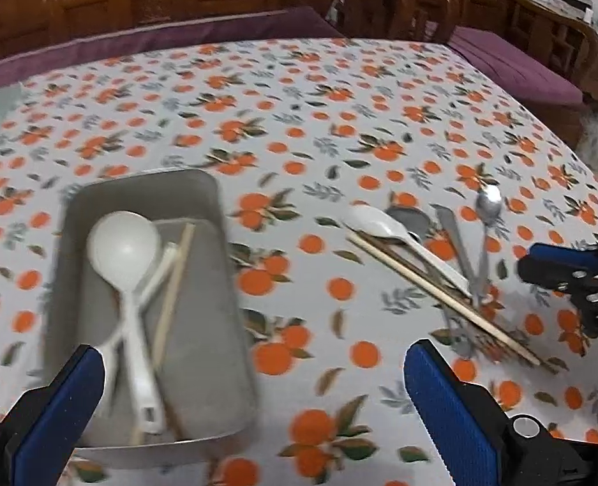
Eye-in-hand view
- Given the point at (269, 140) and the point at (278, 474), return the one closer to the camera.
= point at (278, 474)
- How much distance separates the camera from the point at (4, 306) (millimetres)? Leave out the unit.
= 253
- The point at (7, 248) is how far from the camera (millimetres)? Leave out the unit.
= 292
